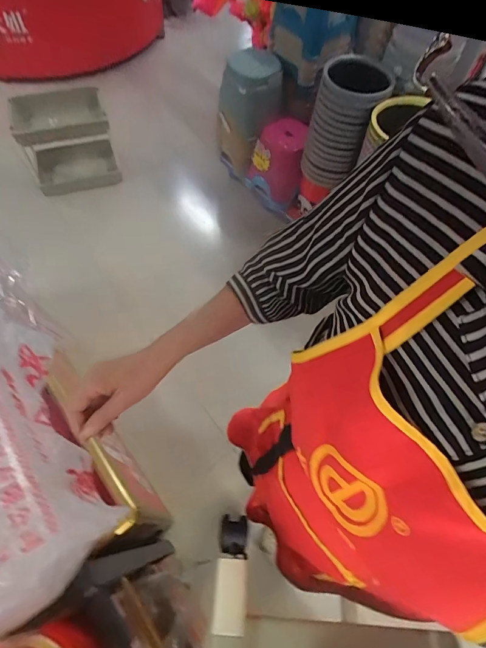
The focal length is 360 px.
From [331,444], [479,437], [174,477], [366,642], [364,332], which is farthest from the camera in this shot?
[174,477]

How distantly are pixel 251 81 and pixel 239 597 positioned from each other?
1953mm

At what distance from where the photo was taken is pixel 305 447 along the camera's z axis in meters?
0.369

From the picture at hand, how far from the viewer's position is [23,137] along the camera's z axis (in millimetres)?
1821

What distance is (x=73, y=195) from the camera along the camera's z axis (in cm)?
212.5

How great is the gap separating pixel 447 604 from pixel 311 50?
204.6 centimetres

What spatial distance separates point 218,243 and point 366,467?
7.589 ft

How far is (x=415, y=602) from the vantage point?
28.4 centimetres

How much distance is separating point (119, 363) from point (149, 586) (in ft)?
1.865

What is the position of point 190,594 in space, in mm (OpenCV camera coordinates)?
(-107, 549, 738)

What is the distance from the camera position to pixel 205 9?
202.3 cm

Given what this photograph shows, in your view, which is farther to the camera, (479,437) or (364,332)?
(364,332)

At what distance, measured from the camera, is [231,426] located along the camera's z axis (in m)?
0.813

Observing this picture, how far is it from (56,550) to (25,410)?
0.182 m

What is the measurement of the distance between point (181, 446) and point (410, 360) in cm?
122.0

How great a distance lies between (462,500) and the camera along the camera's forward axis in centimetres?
22.2

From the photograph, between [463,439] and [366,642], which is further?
[366,642]

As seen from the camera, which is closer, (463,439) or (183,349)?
(463,439)

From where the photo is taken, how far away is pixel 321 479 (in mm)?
345

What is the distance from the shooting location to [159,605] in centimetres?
72.6

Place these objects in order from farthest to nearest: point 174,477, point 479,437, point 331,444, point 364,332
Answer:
1. point 174,477
2. point 331,444
3. point 364,332
4. point 479,437

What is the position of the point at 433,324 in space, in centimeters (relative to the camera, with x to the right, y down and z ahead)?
(12.7, 0.1, 24.2)

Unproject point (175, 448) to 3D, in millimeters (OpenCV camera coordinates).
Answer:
(-249, 457, 1334)
